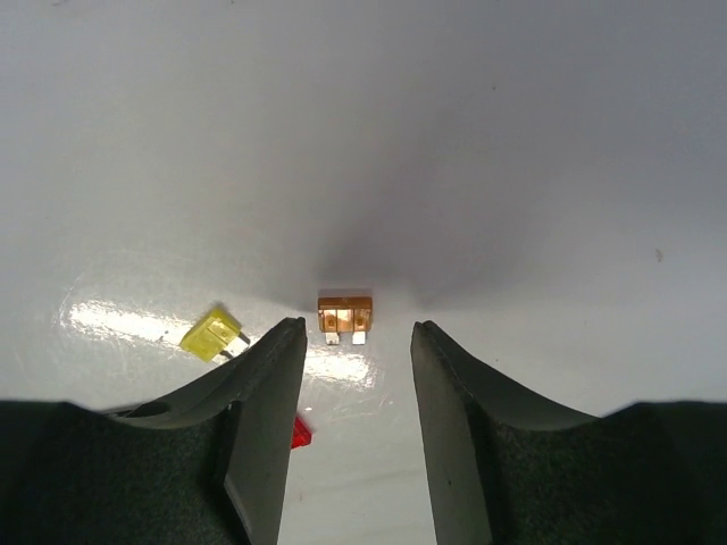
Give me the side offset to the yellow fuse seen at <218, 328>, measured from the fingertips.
left 4.7 cm
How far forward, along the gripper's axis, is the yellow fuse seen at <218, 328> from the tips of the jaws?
0.6 cm
